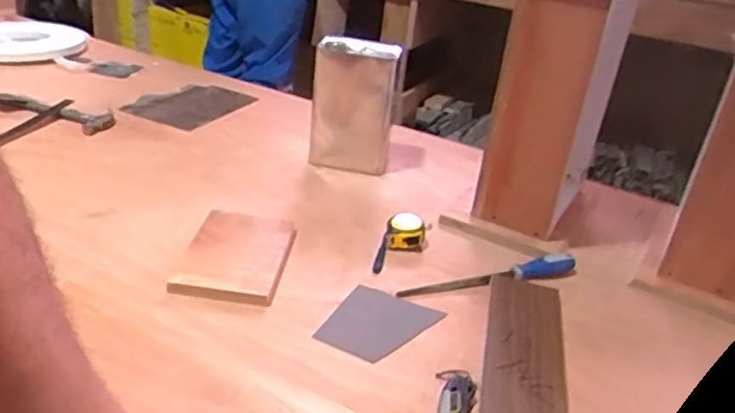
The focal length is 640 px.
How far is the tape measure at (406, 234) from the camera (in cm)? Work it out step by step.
Endpoints: (387, 227), (430, 227)
Real span ≈ 7.0 cm
Span in the image = 430 − 387 = 43 px
Distance = focal length × real span ÷ span in the image = 640 × 7.0 ÷ 43 = 104.2 cm
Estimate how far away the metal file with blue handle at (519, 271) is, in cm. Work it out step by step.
Endpoints: (395, 292), (575, 266)
Real span ≈ 27.8 cm
Span in the image = √((575 − 395)² + (292 − 266)²) = 182 px
Distance = focal length × real span ÷ span in the image = 640 × 27.8 ÷ 182 = 97.8 cm
